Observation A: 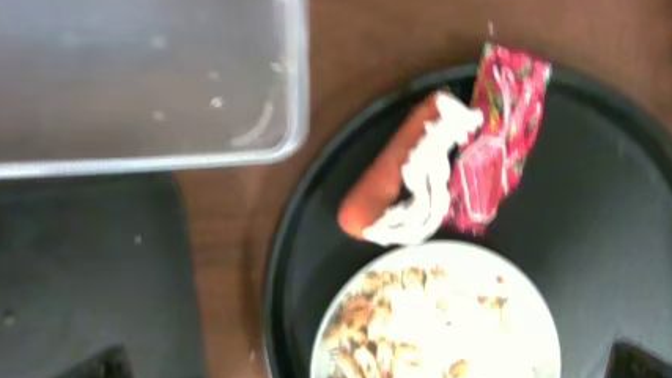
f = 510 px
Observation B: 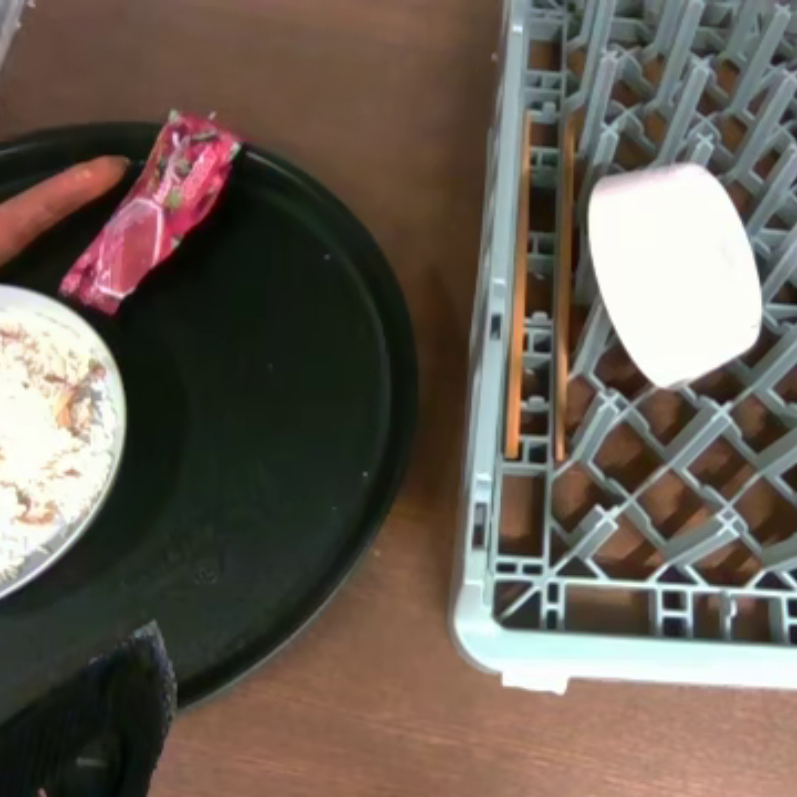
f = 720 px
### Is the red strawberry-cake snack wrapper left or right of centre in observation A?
right

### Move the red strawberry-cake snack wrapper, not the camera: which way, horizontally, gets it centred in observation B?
right

